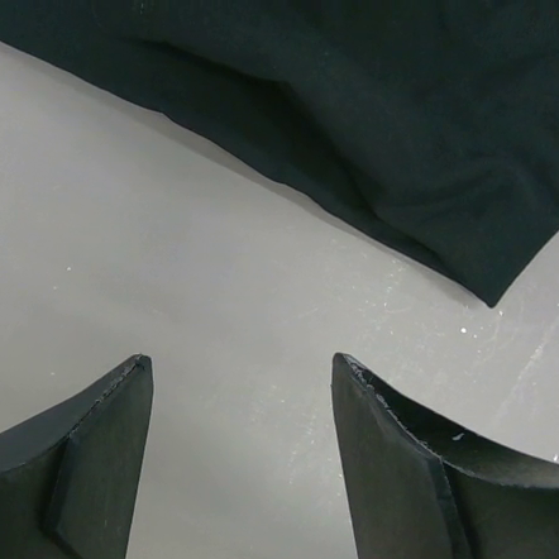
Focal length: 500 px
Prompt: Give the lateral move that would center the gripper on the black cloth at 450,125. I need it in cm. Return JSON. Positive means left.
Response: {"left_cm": -10.3}

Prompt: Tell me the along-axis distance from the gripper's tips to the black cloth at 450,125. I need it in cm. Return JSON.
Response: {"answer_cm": 14.3}

